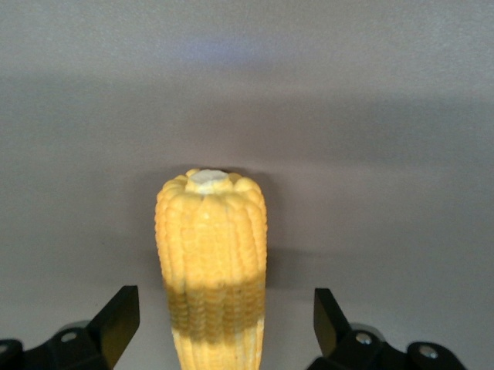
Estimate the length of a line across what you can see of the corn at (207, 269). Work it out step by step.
Real span ≈ 4.5 cm
Edge pixels: (161, 269), (265, 269)
Apparent span = 265 − 161 = 104 px
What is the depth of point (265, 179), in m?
0.153
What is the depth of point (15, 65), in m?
0.137
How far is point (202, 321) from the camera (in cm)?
13.0
